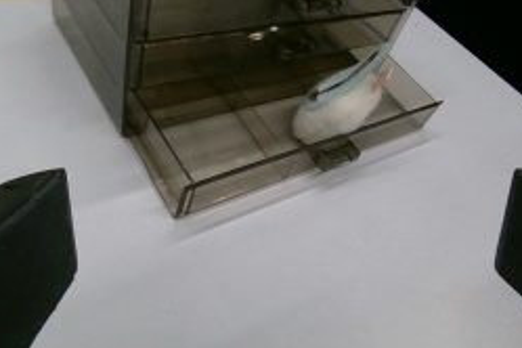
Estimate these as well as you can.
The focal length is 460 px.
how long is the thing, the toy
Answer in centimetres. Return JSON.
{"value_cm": 7.4}
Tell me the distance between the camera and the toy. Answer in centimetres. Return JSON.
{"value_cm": 28.7}
